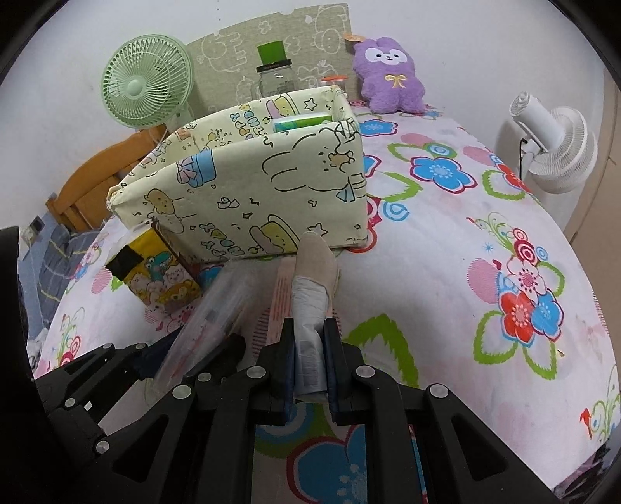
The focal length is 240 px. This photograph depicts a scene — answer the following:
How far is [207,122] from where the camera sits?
224 mm

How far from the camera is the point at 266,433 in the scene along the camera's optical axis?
4.28 inches

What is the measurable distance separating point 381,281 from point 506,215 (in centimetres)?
15.6

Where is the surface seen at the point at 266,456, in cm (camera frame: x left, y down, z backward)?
(2.4, 10.6, -9.9)

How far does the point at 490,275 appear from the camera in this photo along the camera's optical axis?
0.455ft

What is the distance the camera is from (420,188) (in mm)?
214

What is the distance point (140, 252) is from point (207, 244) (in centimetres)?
5.5

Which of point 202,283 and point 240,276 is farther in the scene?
point 202,283

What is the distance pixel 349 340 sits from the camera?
0.137 metres

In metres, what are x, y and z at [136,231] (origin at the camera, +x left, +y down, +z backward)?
(0.121, -0.024, -0.134)

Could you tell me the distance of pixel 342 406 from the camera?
66mm

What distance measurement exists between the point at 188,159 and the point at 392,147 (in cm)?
26.3

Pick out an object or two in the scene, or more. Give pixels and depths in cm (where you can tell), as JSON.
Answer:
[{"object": "beige sock", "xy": [313, 271], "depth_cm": 12.2}, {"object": "green pack", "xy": [303, 123]}, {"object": "flowered bedsheet", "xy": [465, 271], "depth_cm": 14.6}]

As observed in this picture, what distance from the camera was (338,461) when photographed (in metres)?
0.093

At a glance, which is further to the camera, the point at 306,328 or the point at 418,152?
the point at 418,152

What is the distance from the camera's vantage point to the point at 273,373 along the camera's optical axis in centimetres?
7.7

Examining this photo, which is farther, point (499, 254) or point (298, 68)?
point (298, 68)

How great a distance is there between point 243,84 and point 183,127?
0.377m
